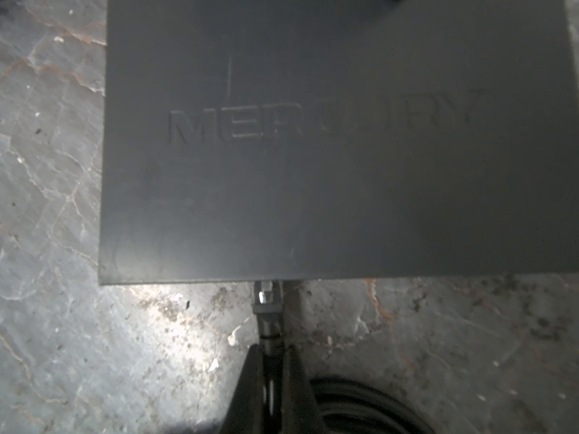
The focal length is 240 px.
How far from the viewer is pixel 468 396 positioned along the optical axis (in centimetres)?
9.9

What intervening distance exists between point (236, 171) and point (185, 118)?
0.027 m

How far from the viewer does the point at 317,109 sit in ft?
0.291

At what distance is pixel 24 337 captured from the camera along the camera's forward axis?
0.333 feet

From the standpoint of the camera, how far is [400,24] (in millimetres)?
92

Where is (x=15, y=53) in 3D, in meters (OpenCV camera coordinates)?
(-0.139, -0.078, 0.115)

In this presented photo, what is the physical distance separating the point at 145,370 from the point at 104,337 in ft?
0.075

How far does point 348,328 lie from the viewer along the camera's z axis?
101mm

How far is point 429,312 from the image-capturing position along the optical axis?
10.2 centimetres

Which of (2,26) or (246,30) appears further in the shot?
(2,26)

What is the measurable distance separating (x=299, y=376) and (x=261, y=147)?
0.072 meters

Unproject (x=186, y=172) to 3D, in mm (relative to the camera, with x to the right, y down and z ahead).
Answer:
(-37, -15, 85)

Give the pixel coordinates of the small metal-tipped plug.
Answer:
(266,297)

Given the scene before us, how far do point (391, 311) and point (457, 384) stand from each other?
35 millimetres

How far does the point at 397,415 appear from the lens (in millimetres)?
95

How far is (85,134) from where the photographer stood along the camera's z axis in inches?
4.34

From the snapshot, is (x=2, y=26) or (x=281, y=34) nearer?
(x=281, y=34)
